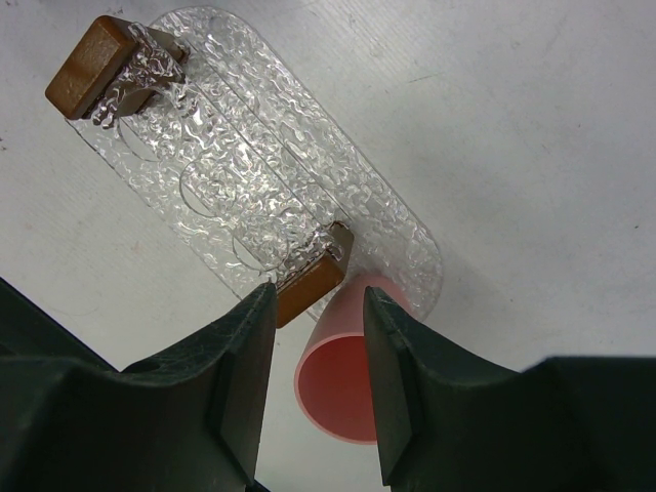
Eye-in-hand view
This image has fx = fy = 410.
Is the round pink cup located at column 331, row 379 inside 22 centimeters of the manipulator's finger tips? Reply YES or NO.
YES.
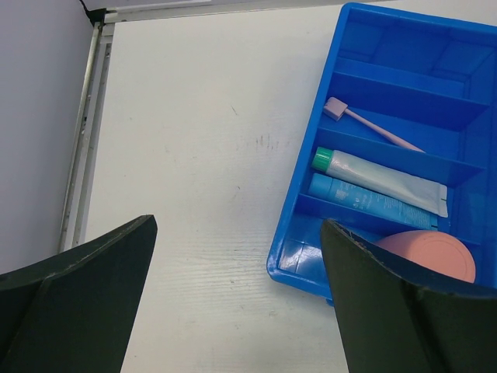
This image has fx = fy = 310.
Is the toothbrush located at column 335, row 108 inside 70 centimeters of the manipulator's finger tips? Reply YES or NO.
YES.
